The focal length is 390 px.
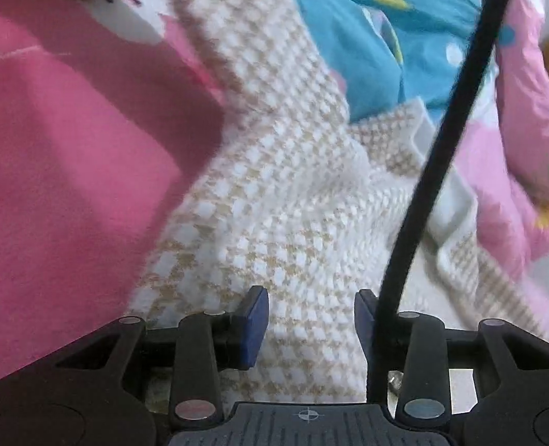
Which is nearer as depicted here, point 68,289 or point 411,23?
point 68,289

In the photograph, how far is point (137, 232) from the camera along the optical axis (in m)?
0.14

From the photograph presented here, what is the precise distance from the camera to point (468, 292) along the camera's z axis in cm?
43.9

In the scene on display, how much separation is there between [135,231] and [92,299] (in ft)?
0.13

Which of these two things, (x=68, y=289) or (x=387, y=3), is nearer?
(x=68, y=289)

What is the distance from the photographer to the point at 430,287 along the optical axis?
0.40 metres

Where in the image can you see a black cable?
(458, 115)

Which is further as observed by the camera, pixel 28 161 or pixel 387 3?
pixel 387 3

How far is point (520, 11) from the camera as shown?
0.60 meters

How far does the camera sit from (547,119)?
66.9 cm

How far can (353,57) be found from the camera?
38.0cm

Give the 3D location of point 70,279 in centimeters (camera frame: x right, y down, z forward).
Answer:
(-6.4, 1.8, 10.9)

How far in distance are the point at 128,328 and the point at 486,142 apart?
648 mm

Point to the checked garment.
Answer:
[287, 187]

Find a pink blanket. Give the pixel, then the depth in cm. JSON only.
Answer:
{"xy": [29, 156], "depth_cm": 11.8}

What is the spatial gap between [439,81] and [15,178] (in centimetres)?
59.0

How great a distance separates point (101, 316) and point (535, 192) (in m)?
0.93

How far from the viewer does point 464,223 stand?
44.9 centimetres

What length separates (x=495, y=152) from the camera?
0.60 metres

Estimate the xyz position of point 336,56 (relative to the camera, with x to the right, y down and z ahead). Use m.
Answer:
(0.061, -0.172, 0.371)
